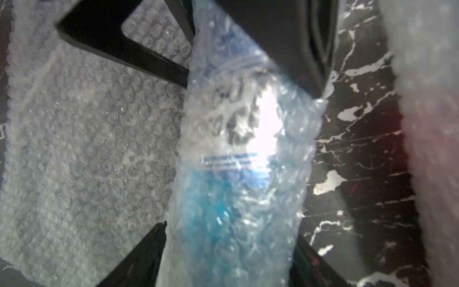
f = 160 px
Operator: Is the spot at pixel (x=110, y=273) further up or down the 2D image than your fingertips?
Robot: down
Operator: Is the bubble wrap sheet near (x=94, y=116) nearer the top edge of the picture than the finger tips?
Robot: yes
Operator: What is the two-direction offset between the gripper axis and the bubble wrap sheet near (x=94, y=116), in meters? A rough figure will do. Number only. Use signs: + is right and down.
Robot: [-0.11, -0.04]
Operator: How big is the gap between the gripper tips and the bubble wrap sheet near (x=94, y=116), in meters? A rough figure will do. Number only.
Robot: 0.14
